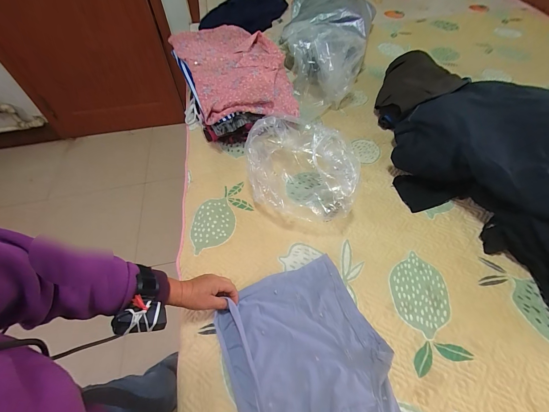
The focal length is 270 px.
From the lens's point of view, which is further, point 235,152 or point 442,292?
point 235,152

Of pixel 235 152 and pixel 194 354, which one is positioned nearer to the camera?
pixel 194 354

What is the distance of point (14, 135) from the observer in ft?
6.450

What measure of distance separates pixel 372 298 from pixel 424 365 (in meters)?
0.140

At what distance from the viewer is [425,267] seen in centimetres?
61.4

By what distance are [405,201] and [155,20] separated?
5.518 ft

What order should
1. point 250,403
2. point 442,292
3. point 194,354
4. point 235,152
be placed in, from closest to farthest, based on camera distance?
point 250,403, point 194,354, point 442,292, point 235,152

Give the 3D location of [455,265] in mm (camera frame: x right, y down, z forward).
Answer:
(412, 135, 617)

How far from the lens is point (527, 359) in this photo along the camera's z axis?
19.62 inches

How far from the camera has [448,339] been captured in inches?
20.53

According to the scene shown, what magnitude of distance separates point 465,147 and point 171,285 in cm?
70.5

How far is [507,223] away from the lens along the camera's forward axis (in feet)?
1.960

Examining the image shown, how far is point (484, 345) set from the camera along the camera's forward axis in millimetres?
518

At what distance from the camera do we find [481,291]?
1.912ft

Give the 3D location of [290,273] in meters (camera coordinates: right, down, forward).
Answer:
(0.035, 0.150, 0.595)

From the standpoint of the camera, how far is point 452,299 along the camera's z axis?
574 mm

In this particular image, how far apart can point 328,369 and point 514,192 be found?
0.528 metres

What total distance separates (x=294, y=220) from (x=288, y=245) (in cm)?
7.4

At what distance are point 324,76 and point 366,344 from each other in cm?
88.9

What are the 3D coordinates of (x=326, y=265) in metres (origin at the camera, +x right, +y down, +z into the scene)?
(0.116, 0.132, 0.600)

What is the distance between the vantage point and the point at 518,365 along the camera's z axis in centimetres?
49.3

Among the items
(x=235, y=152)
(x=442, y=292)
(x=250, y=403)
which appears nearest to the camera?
(x=250, y=403)

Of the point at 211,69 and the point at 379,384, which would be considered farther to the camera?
the point at 211,69
